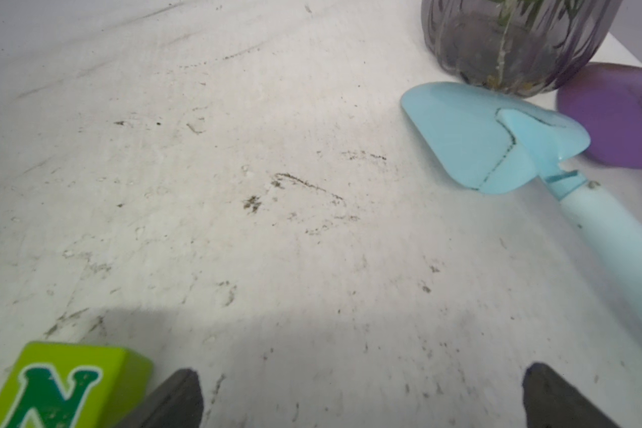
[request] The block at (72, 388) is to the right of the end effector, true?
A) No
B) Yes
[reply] A)
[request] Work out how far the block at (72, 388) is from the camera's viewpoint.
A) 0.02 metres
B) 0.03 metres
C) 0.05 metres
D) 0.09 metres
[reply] D)
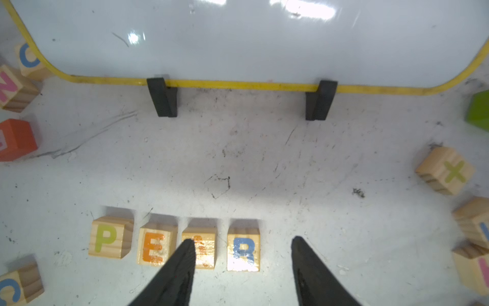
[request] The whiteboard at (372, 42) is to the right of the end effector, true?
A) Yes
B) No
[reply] A)
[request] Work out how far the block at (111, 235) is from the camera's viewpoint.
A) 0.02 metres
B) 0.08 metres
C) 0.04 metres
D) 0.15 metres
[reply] D)
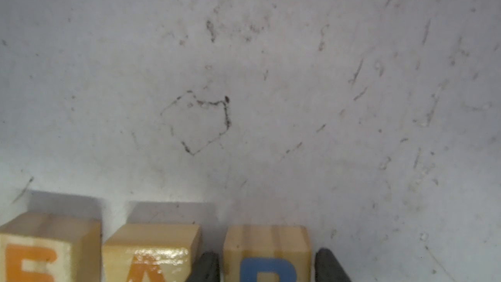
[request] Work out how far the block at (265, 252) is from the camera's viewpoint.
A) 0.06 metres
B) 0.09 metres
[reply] B)
